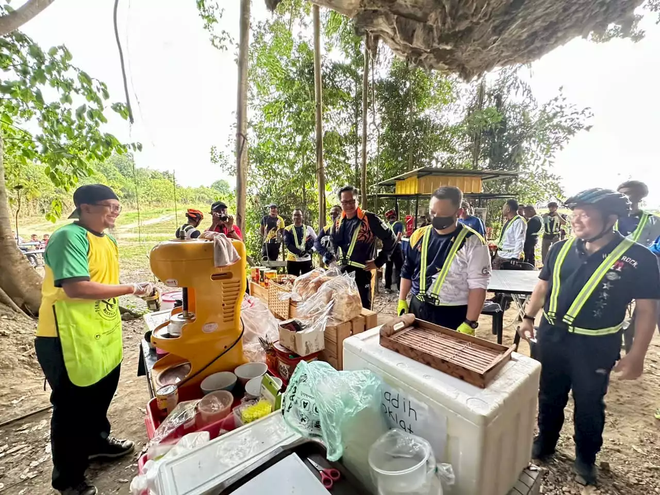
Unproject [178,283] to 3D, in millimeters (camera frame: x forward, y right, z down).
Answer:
(1387, -743, 176)

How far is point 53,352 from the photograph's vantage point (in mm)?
1566

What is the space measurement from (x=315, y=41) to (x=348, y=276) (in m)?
5.24

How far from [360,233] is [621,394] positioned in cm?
302

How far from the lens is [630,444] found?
215cm

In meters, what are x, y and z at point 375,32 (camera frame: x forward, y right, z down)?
(4.04, 0.65, -3.08)

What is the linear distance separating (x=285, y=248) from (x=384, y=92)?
246 inches

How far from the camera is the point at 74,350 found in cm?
156

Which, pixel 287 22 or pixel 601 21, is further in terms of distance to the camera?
pixel 287 22

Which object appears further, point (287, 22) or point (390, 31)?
point (287, 22)

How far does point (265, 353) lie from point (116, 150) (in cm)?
281

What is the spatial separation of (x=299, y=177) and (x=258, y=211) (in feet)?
5.51

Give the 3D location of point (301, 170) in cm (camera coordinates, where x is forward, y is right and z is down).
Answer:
(827, -84, -224)

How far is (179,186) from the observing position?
1245cm

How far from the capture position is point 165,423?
1.14 meters

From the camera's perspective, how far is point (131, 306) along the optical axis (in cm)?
512

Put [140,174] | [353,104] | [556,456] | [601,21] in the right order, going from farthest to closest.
1. [140,174]
2. [353,104]
3. [601,21]
4. [556,456]

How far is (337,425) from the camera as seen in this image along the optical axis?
2.39ft

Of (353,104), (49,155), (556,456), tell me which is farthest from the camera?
(353,104)

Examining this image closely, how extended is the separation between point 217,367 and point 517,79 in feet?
41.3

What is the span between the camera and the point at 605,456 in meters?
2.03

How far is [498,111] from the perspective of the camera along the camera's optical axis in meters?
9.95

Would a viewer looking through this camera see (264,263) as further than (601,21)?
Yes
